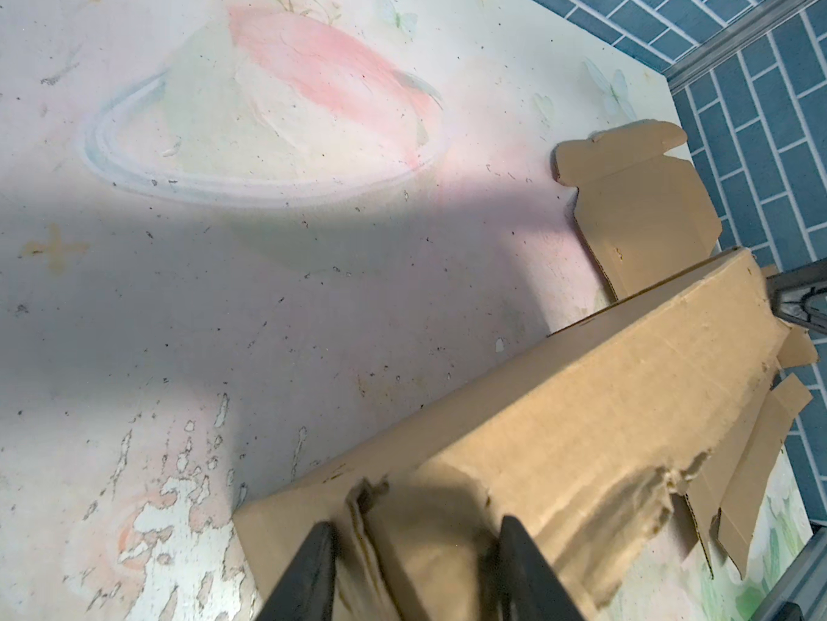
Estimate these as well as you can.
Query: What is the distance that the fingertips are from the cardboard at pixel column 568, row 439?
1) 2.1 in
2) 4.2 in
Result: 1
